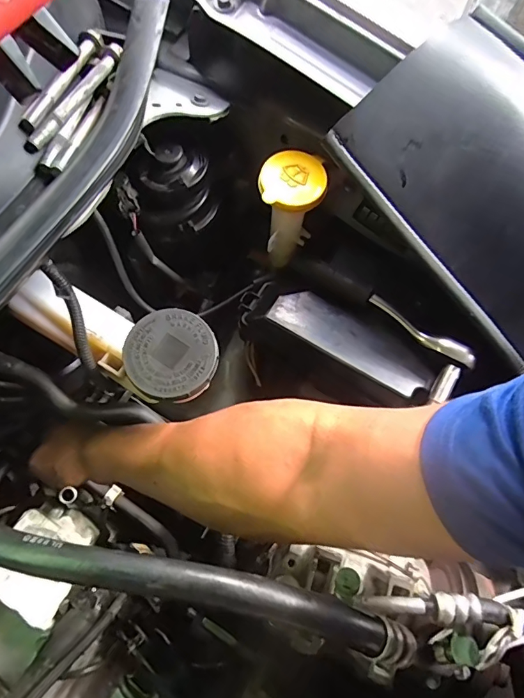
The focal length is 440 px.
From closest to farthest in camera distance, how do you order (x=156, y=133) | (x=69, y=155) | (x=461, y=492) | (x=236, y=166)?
(x=461, y=492), (x=69, y=155), (x=156, y=133), (x=236, y=166)

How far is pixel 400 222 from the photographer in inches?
14.03

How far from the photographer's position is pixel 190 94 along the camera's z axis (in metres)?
0.393

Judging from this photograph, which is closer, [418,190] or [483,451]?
[483,451]

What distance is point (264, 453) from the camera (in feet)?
1.039

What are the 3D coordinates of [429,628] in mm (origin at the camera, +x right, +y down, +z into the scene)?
(133, 224, 351)

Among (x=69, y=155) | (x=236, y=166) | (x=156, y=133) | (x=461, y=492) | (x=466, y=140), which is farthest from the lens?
(x=236, y=166)

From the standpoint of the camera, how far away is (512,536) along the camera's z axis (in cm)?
20.6

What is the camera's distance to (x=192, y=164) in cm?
41.4

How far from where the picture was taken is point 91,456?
0.406 meters

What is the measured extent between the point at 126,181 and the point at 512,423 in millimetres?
366

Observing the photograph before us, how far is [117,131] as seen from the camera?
0.291 m

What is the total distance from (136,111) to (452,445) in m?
0.287

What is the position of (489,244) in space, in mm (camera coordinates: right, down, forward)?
(181, -83, 350)

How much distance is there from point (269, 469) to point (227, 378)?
276 mm

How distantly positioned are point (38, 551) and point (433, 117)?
39.4cm

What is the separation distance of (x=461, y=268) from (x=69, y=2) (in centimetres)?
36.4

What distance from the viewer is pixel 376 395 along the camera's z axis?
44.6 cm

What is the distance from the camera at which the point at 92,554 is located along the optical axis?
0.258 metres

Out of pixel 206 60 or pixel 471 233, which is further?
pixel 206 60

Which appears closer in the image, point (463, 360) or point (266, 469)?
point (266, 469)

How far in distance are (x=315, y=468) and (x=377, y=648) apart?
10.9cm

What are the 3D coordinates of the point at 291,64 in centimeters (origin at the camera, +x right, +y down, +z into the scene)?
(2.3, -22.8, 35.3)
